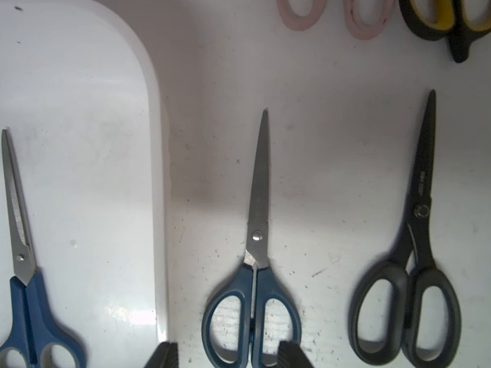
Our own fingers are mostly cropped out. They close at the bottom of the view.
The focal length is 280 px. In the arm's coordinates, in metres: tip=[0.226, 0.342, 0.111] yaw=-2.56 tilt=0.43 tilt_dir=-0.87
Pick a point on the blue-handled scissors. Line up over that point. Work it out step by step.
Blue-handled scissors: at (37, 334)
Where the gripper would land: (231, 272)
Gap right in the picture ≈ -0.132 m
Gap up in the picture ≈ -0.041 m
Picture right, in the arm's axes = (cos(yaw), sin(yaw)) = (cos(-2.56), sin(-2.56)) = (-0.836, -0.549)
Picture up, in the arm's axes = (-sin(yaw), cos(yaw)) = (0.549, -0.836)
Move = gap right * picture right + gap up * picture up = -0.132 * (-0.836, -0.549) + (-0.041) * (0.549, -0.836) = (0.088, 0.107) m
Goal = tip + move = (0.226, 0.342) + (0.088, 0.107) = (0.314, 0.449) m
Length of the move = sqrt(0.088^2 + 0.107^2) = 0.139 m
Lined up to begin with (within 0.02 m)? 0.139 >= 0.02, so no
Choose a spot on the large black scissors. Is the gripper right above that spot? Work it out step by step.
Large black scissors: at (410, 286)
Where the gripper would land: (231, 272)
Gap right in the picture ≈ 0.120 m
Gap up in the picture ≈ -0.006 m
Picture right, in the arm's axes = (cos(yaw), sin(yaw)) = (cos(-2.56), sin(-2.56)) = (-0.836, -0.549)
Picture up, in the arm's axes = (-sin(yaw), cos(yaw)) = (0.549, -0.836)
Move = gap right * picture right + gap up * picture up = 0.120 * (-0.836, -0.549) + (-0.006) * (0.549, -0.836) = (-0.104, -0.061) m
Goal = tip + move = (0.226, 0.342) + (-0.104, -0.061) = (0.122, 0.281) m
Length of the move = sqrt((-0.104)^2 + (-0.061)^2) = 0.121 m
Lined up (within 0.02 m)? 0.121 >= 0.02, so no
